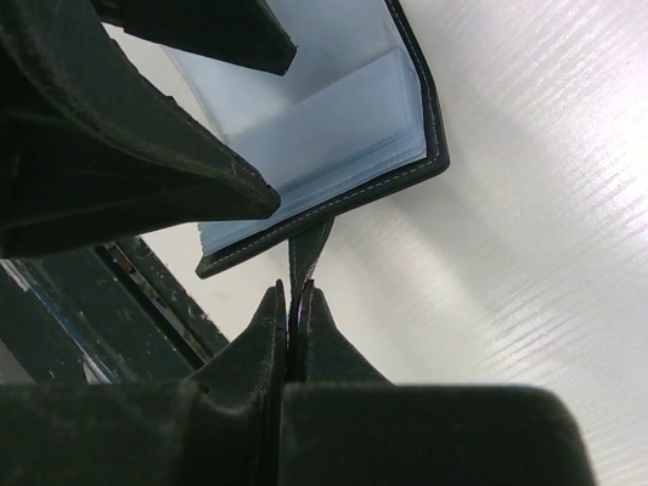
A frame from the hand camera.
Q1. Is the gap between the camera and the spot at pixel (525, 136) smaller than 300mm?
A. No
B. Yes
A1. B. Yes

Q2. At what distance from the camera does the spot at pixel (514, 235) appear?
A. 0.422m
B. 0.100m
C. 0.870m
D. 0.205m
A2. D. 0.205m

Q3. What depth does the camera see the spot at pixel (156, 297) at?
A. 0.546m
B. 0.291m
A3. B. 0.291m

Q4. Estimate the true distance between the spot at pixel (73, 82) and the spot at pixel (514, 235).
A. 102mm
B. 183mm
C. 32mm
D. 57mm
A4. B. 183mm

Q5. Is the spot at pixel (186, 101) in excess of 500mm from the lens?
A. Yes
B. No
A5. B. No

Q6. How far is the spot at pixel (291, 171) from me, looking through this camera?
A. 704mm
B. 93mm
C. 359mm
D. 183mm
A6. D. 183mm

